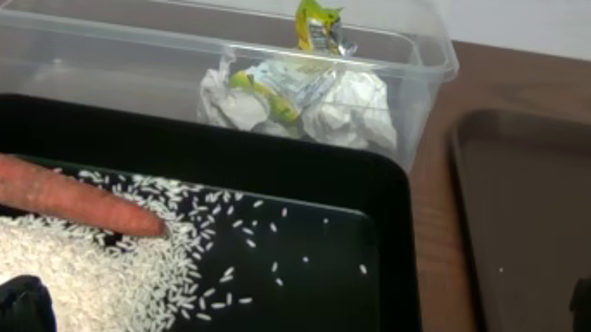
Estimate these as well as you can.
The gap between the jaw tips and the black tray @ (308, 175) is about 259 millimeters.
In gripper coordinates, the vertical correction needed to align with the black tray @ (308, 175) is 123 millimeters down.
